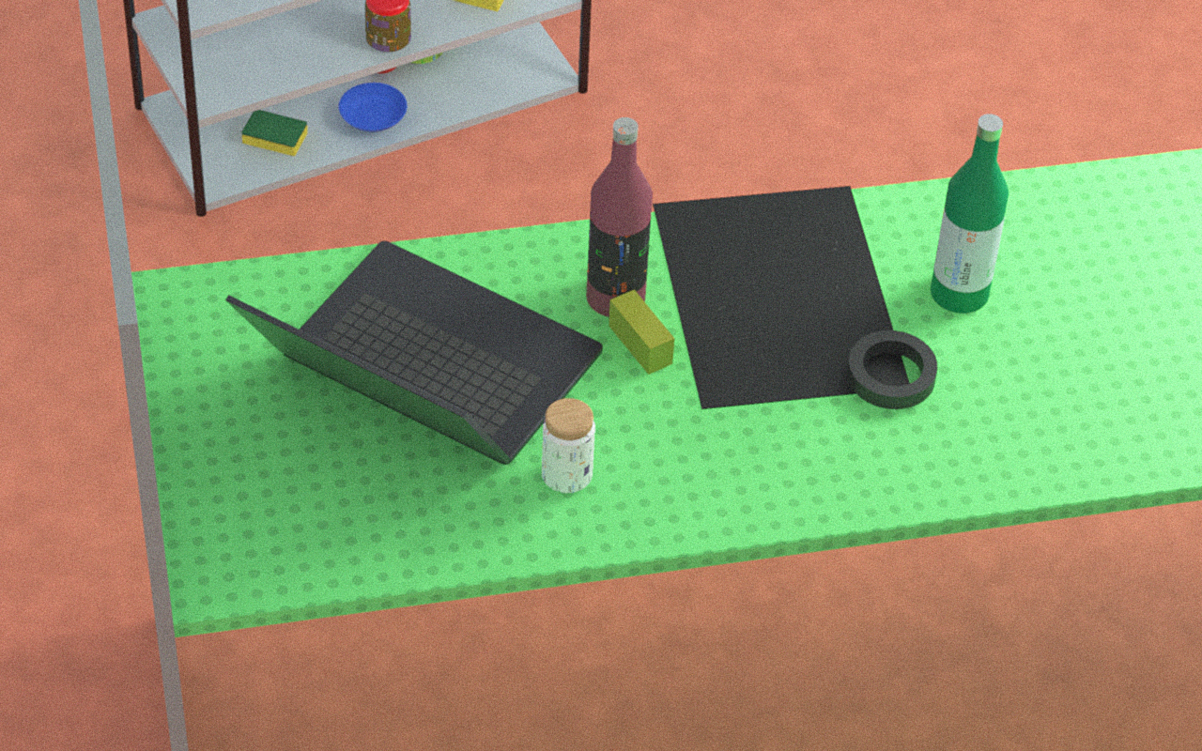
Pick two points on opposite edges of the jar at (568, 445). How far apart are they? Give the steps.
Actual size: about 5.9 cm
Opposite edges: (543, 444), (593, 446)
Size in the image = sqrt((593 - 543)^2 + (446 - 444)^2) = 50 px
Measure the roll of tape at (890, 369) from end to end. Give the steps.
Actual size: about 10.9 cm
Opposite edges: (848, 362), (935, 377)
Size in the image = sqrt((935 - 848)^2 + (377 - 362)^2) = 88 px
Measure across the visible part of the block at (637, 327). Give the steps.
Actual size: about 10.8 cm
Opposite edges: (614, 299), (668, 365)
Size in the image = sqrt((668 - 614)^2 + (365 - 299)^2) = 85 px
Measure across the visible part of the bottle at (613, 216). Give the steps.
Actual size: about 7.4 cm
Opposite edges: (590, 215), (650, 219)
Size in the image = sqrt((650 - 590)^2 + (219 - 215)^2) = 60 px
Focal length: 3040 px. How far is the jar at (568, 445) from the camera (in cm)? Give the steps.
Depth = focal length * actual size / size in the image = 3040 * 5.9 / 50 = 358.7 cm
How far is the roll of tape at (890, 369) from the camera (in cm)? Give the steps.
Depth = focal length * actual size / size in the image = 3040 * 10.9 / 88 = 376.5 cm
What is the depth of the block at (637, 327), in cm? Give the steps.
Depth = focal length * actual size / size in the image = 3040 * 10.8 / 85 = 386.3 cm
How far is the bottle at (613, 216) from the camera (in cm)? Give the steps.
Depth = focal length * actual size / size in the image = 3040 * 7.4 / 60 = 374.9 cm
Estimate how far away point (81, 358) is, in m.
4.768
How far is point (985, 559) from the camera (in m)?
4.566
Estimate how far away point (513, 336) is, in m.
3.804
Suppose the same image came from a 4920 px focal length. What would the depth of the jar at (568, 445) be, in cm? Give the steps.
Depth = focal length * actual size / size in the image = 4920 * 5.9 / 50 = 580.6 cm
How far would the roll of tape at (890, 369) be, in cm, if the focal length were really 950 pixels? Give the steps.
Depth = focal length * actual size / size in the image = 950 * 10.9 / 88 = 117.7 cm
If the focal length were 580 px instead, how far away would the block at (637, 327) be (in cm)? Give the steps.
Depth = focal length * actual size / size in the image = 580 * 10.8 / 85 = 73.7 cm
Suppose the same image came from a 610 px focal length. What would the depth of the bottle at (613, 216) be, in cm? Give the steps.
Depth = focal length * actual size / size in the image = 610 * 7.4 / 60 = 75.2 cm
